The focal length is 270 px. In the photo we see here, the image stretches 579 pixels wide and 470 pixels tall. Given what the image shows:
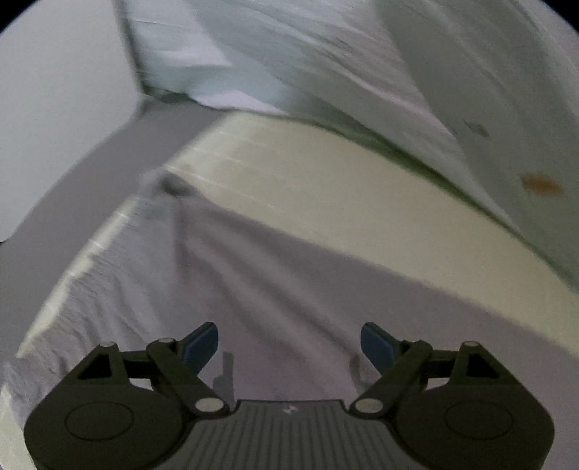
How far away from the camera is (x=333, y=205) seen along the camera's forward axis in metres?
0.288

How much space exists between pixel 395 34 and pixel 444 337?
0.319m

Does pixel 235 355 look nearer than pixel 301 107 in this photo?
Yes

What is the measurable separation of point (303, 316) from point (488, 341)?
0.206 m

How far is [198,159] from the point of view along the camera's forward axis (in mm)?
312

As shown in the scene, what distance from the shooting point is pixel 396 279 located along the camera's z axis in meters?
0.247

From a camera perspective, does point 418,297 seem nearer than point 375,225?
Yes

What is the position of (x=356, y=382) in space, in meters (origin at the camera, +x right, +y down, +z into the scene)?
(0.053, 0.102, 0.192)

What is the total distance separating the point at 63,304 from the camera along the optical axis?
0.646 feet

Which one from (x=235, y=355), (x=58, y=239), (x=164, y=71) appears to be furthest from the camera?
(x=164, y=71)

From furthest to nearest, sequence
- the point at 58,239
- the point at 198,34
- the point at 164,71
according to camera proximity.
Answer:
1. the point at 164,71
2. the point at 198,34
3. the point at 58,239

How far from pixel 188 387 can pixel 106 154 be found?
405mm

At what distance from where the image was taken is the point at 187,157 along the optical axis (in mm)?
314

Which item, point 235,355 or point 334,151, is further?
point 334,151

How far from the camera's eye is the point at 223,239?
0.253 meters

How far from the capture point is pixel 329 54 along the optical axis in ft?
0.842

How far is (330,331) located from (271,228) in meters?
0.114

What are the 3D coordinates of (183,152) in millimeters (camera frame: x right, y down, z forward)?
(-141, -137, 320)

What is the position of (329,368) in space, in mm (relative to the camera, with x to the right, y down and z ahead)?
(32, 91, 199)

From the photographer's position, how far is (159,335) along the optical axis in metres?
0.198

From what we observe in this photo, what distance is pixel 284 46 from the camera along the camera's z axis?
269mm

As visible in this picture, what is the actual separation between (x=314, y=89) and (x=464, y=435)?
0.377 metres

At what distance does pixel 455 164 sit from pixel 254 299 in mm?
300
